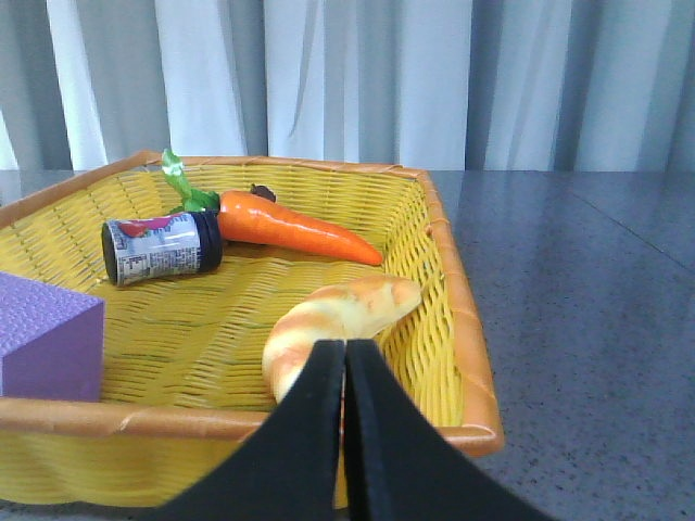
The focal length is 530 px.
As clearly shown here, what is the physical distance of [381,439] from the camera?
0.246ft

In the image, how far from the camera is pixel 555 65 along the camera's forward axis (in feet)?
2.327

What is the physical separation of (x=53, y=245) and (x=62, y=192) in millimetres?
49

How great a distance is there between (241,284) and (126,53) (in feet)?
1.543

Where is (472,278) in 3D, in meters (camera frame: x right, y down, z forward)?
(0.106, 0.025, 0.439)

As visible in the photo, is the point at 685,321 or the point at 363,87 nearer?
the point at 685,321

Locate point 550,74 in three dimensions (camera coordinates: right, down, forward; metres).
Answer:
(0.272, -0.229, 0.712)

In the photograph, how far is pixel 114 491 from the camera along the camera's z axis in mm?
204

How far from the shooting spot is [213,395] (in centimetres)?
28.6

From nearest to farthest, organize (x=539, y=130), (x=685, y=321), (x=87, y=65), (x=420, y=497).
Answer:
(x=420, y=497)
(x=685, y=321)
(x=87, y=65)
(x=539, y=130)

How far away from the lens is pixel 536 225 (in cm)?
55.9

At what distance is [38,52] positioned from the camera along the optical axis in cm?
69.5

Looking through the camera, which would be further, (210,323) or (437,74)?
(437,74)

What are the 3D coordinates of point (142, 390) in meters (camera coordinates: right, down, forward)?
(-0.108, 0.077, 0.290)

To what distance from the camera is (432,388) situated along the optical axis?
0.738 feet

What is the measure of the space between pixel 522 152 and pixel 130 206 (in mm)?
532

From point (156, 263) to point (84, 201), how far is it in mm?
88

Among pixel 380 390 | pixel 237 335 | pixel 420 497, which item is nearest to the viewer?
pixel 420 497

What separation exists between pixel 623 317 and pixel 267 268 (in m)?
0.267

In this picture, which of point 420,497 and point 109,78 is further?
point 109,78

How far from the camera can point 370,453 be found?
0.071m

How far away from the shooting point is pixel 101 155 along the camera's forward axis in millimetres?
730

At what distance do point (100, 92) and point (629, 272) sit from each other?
650 mm
